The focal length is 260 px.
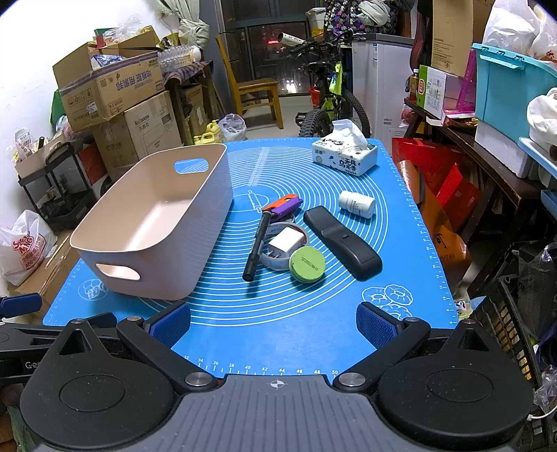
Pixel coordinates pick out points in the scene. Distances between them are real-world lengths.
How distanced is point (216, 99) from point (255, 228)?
196.3 centimetres

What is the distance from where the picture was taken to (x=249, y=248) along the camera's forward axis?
1.401 ft

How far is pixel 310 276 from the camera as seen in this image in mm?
346

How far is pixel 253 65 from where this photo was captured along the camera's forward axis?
2.71 meters

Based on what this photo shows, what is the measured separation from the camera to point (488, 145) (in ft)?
2.01

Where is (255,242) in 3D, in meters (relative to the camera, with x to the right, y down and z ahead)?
(-0.032, -0.003, 0.382)

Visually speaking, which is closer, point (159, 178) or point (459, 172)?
point (159, 178)

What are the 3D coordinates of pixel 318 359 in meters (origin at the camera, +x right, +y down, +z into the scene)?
(0.048, 0.133, 0.279)

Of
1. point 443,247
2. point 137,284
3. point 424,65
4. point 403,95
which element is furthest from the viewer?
point 403,95

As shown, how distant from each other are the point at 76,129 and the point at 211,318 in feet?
3.77

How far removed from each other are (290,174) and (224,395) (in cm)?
57.7

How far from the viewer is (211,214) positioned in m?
0.39

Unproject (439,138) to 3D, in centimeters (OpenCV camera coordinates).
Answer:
(84.8, -55.3, 107.9)

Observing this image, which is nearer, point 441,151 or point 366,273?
point 366,273

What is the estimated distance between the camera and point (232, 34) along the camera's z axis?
2073mm

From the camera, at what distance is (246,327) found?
320mm

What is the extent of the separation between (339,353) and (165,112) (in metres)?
1.38

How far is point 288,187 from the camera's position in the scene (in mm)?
552

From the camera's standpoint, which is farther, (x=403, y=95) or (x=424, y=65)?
(x=403, y=95)

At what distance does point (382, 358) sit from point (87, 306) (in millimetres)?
474

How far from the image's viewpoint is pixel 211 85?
5.946 ft

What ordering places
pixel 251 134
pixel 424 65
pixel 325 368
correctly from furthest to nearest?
pixel 251 134, pixel 424 65, pixel 325 368

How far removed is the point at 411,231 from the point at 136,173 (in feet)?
1.79
